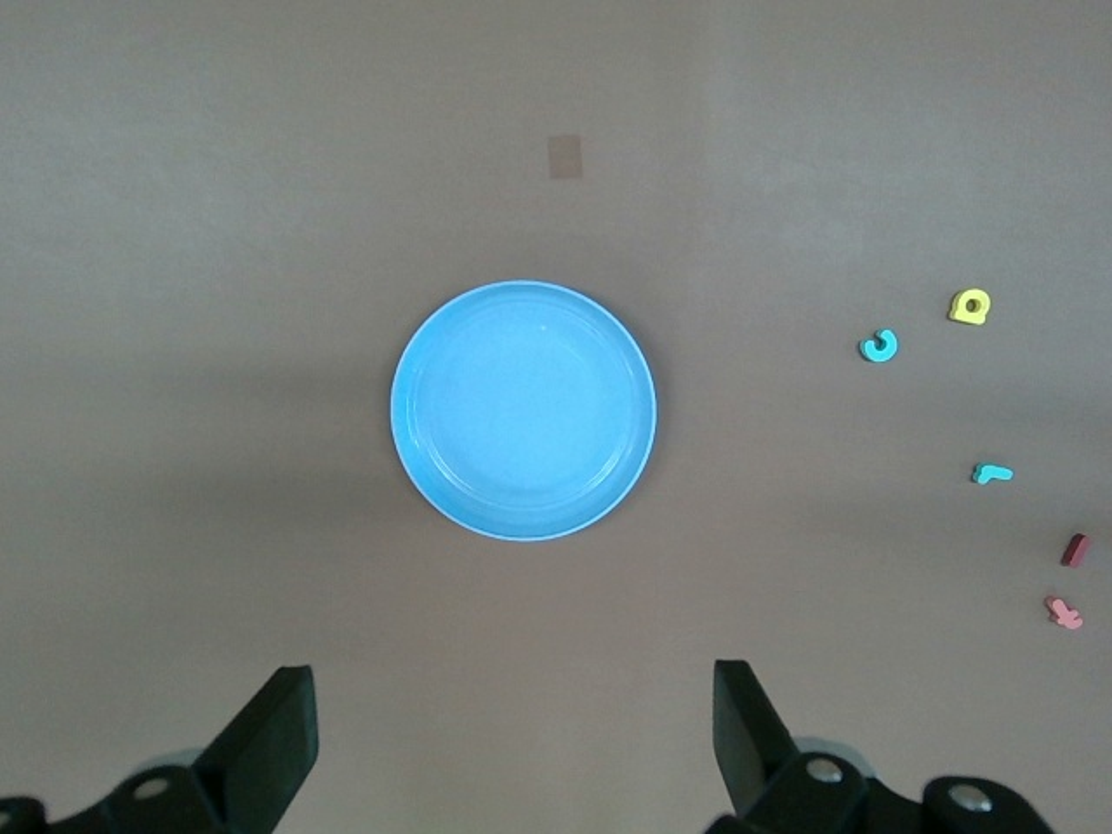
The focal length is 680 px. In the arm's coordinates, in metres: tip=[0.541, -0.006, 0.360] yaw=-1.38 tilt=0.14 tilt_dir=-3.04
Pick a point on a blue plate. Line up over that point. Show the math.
Blue plate: pixel (523, 398)
Going straight down, the gripper lands at: (553, 397)
Error right in the picture ≈ -0.023 m
Error up in the picture ≈ -0.001 m
Picture right, in the arm's axes = (cos(yaw), sin(yaw)) = (cos(-1.38), sin(-1.38)) = (0.190, -0.982)
Picture up, in the arm's axes = (-sin(yaw), cos(yaw)) = (0.982, 0.190)
Move = error right × picture right + error up × picture up = -0.023 × (0.190, -0.982) + (-0.001) × (0.982, 0.190) = (-0.005, 0.022) m
Target = tip + move = (0.541, -0.006) + (-0.005, 0.022) = (0.536, 0.016) m
Length of the move = √((-0.005)² + 0.022²) = 0.023 m
Lined up to begin with (within 0.02 m)? 0.023 ≥ 0.02, so no
